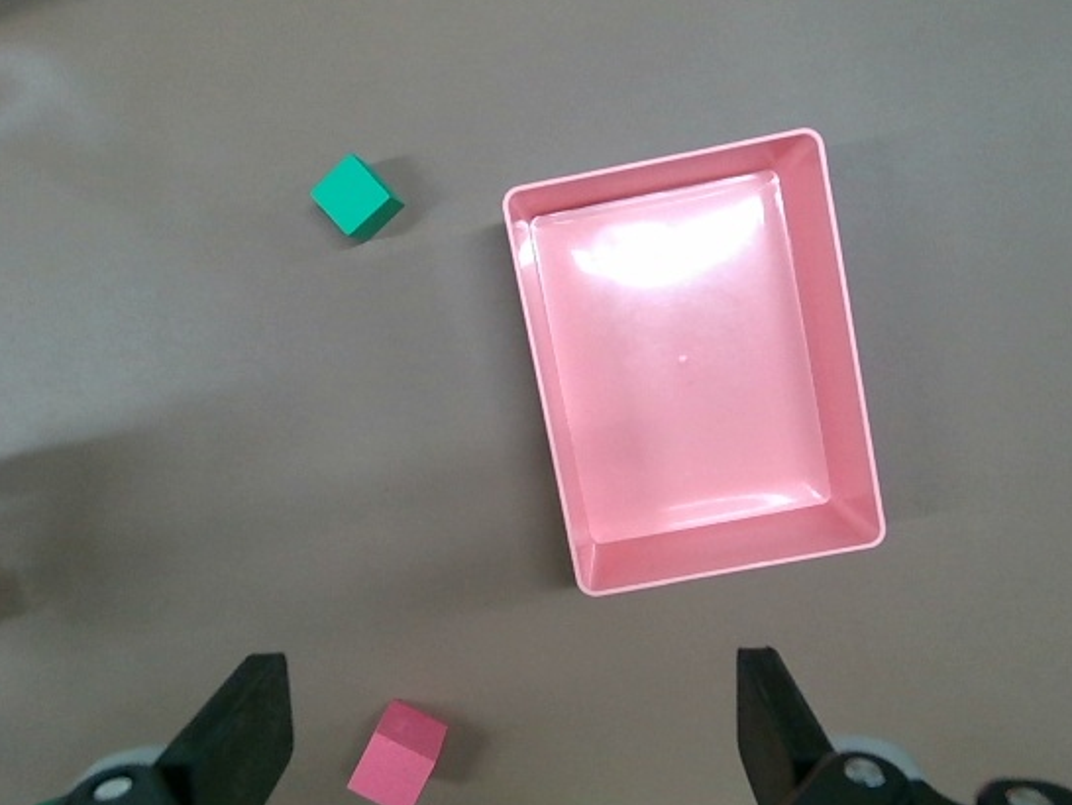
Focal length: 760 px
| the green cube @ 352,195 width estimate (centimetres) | 5.9 |
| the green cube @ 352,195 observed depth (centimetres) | 61.9 |
